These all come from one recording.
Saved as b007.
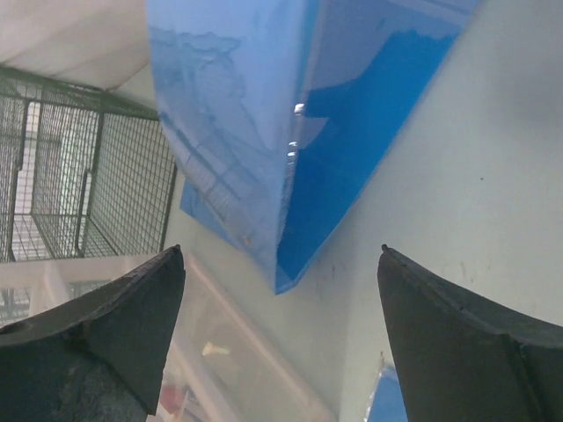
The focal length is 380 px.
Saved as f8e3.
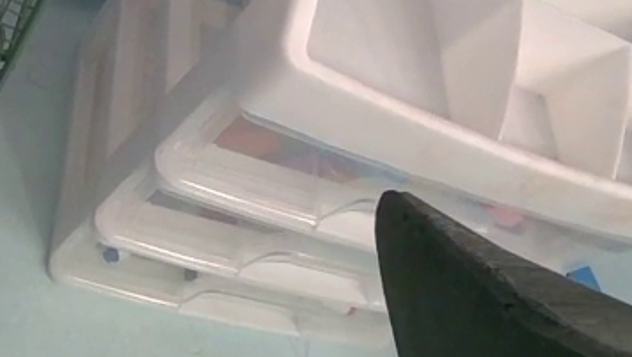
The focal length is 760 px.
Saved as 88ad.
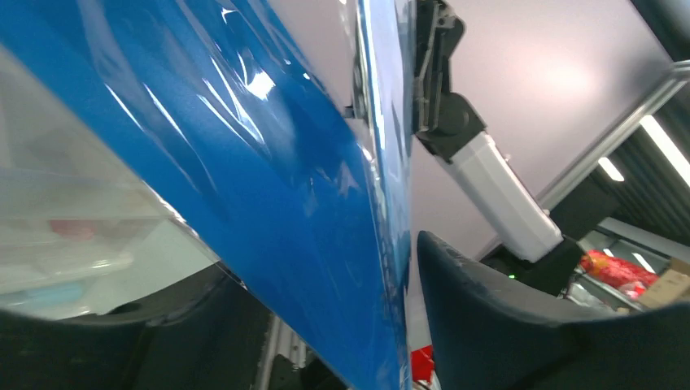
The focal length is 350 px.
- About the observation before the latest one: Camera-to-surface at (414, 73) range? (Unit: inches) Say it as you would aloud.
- Twelve inches.
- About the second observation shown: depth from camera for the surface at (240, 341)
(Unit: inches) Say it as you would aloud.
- Eighteen inches.
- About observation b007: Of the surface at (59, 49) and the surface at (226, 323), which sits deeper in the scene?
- The surface at (59, 49).
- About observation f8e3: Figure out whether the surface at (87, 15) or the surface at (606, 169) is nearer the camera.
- The surface at (606, 169).
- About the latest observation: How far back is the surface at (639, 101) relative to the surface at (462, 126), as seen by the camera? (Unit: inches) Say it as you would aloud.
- Sixteen inches.
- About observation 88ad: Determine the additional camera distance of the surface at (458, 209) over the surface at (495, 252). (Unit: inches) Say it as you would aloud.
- Eleven inches.
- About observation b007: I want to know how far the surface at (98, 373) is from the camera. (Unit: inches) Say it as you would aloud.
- Three inches.
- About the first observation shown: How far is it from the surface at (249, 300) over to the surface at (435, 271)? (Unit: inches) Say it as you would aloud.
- Seven inches.
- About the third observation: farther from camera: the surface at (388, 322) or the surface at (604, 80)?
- The surface at (604, 80).
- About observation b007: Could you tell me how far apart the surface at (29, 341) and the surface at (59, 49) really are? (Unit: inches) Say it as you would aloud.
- Twenty-one inches.
